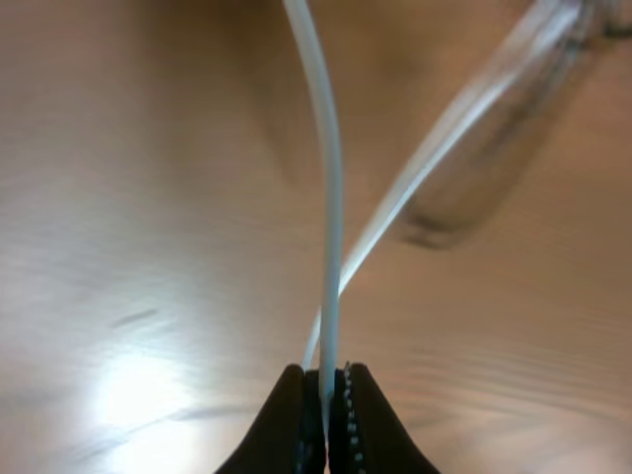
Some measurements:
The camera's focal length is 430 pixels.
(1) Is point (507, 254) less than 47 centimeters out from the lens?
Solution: yes
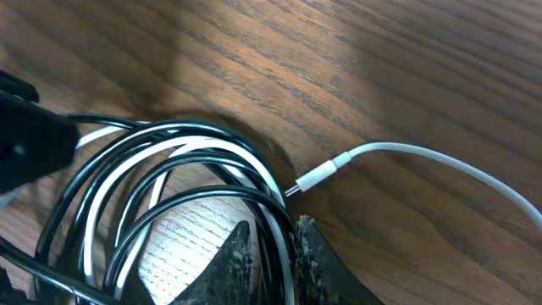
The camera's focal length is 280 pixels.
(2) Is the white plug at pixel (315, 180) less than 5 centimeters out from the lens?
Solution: no
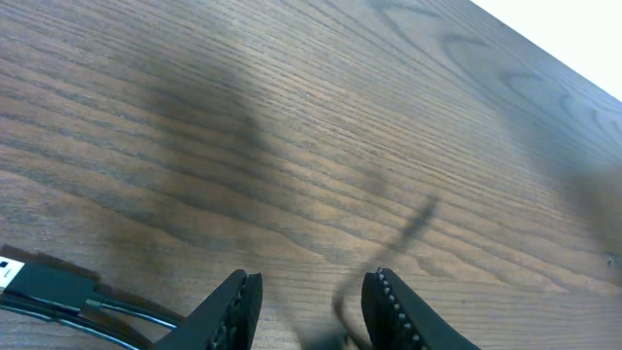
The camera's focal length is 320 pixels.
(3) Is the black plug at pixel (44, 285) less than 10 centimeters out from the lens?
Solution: no
